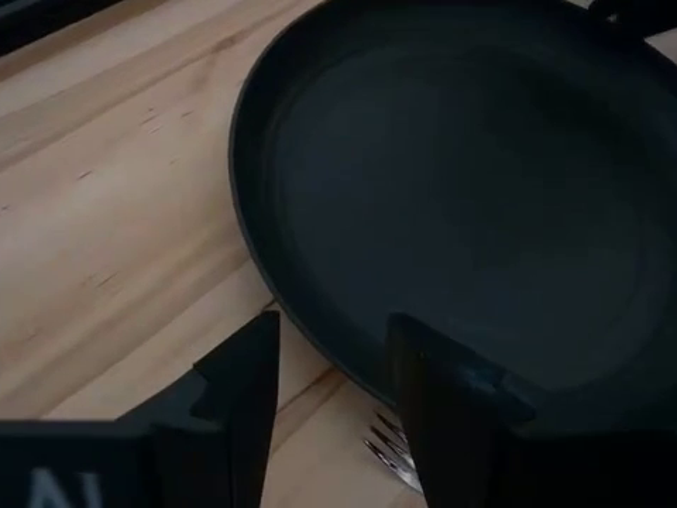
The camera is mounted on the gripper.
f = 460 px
### Compute the depth of the spot at pixel column 90, row 227 in camera coordinates.
(A) 19 centimeters
(B) 6 centimeters
(C) 13 centimeters
(D) 9 centimeters
(A) 19 centimeters

### The spot at pixel column 326, row 124 — depth?
(A) 23 centimeters
(B) 15 centimeters
(A) 23 centimeters

### Depth reading at the spot at pixel column 381, row 81?
(A) 25 centimeters
(B) 54 centimeters
(C) 11 centimeters
(A) 25 centimeters

### I'd like the distance from the camera to the spot at pixel column 399, row 222.
(A) 21 centimeters
(B) 84 centimeters
(C) 42 centimeters
(A) 21 centimeters

### how far away is the spot at pixel column 164, row 134 from the camera in this shot
(A) 40 centimeters
(B) 76 centimeters
(C) 12 centimeters
(D) 22 centimeters
(D) 22 centimeters

### how far is it the spot at pixel column 164, row 134 to the spot at pixel column 282, row 315
(A) 11 centimeters
(B) 6 centimeters
(A) 11 centimeters

### Could you estimate how far the spot at pixel column 422, row 350 is from the camera?
(A) 3 centimeters
(B) 9 centimeters
(C) 5 centimeters
(B) 9 centimeters

### Please tell me the depth of the spot at pixel column 282, row 315 as seen from the camera.
(A) 12 centimeters
(B) 19 centimeters
(B) 19 centimeters

